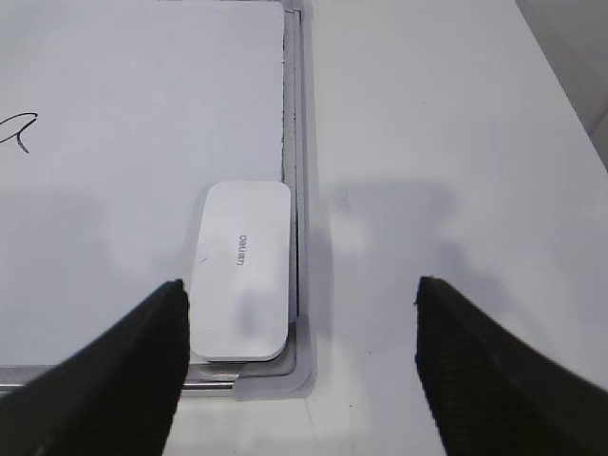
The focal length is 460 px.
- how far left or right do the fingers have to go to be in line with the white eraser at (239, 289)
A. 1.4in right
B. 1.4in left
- B. 1.4in left
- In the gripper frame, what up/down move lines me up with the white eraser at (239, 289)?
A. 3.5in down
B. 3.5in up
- A. 3.5in down
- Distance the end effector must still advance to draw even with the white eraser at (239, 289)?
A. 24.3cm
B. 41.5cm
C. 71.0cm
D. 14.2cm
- D. 14.2cm
